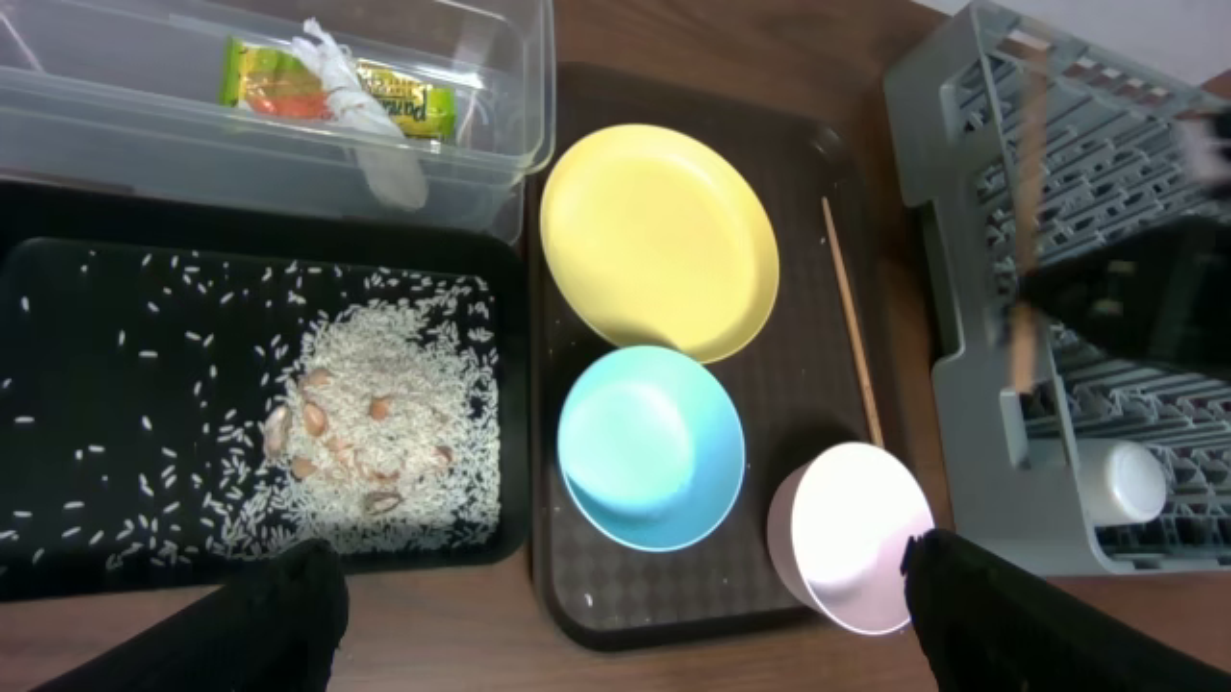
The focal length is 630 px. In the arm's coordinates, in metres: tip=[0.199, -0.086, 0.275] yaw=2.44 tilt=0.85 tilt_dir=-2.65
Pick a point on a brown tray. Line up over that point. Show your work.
Brown tray: at (629, 598)
Going straight down, the gripper lands at: (414, 554)
Error right in the image ≈ 0.128 m
Error up in the image ≈ -0.024 m
Image right, in the arm's axes = (cos(yaw), sin(yaw)) = (cos(2.44), sin(2.44)) = (-0.764, 0.645)
Image up, in the arm's axes = (-sin(yaw), cos(yaw)) = (-0.645, -0.764)
Move = error right · image right + error up · image up = 0.128 · (-0.764, 0.645) + (-0.024) · (-0.645, -0.764) = (-0.082, 0.101) m
Target = tip + move = (0.199, -0.086) + (-0.082, 0.101) = (0.117, 0.015) m
Distance to move = √((-0.082)² + 0.101²) = 0.130 m
Lined up before the move (within 0.02 m)? 0.130 ≥ 0.02, so no
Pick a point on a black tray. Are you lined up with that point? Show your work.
Black tray: at (83, 381)
Going straight down, the gripper lands at: (414, 554)
Error right in the image ≈ -0.166 m
Error up in the image ≈ 0.079 m
Image right, in the arm's axes = (cos(yaw), sin(yaw)) = (cos(2.44), sin(2.44)) = (-0.764, 0.645)
Image up, in the arm's axes = (-sin(yaw), cos(yaw)) = (-0.645, -0.764)
Move = error right · image right + error up · image up = -0.166 · (-0.764, 0.645) + 0.079 · (-0.645, -0.764) = (0.076, -0.167) m
Target = tip + move = (0.199, -0.086) + (0.076, -0.167) = (0.275, -0.253) m
Distance to move = √(0.076² + (-0.167)²) = 0.183 m
Lined up (within 0.02 m)? 0.183 ≥ 0.02, so no
